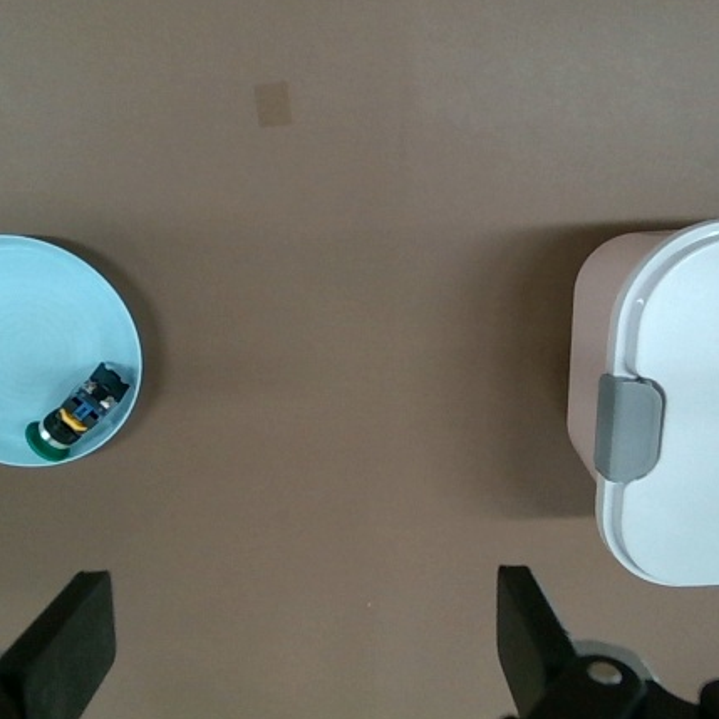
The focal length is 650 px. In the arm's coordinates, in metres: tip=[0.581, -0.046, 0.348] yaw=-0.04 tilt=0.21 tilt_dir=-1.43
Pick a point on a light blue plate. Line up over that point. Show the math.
Light blue plate: pixel (4, 322)
Spot straight below the gripper: (319, 281)
Gap right in the picture ≈ -0.247 m
Gap up in the picture ≈ -0.025 m
Picture right, in the arm's axes = (cos(yaw), sin(yaw)) = (cos(-0.04), sin(-0.04)) = (0.999, -0.040)
Picture up, in the arm's axes = (-sin(yaw), cos(yaw)) = (0.040, 0.999)
Move = gap right × picture right + gap up × picture up = -0.247 × (0.999, -0.040) + (-0.025) × (0.040, 0.999) = (-0.248, -0.015) m
New position = tip + move = (0.581, -0.046) + (-0.248, -0.015) = (0.333, -0.061) m
Length of the move = √((-0.248)² + (-0.015)²) = 0.248 m
Lined up before the move (within 0.02 m)? 0.248 ≥ 0.02, so no
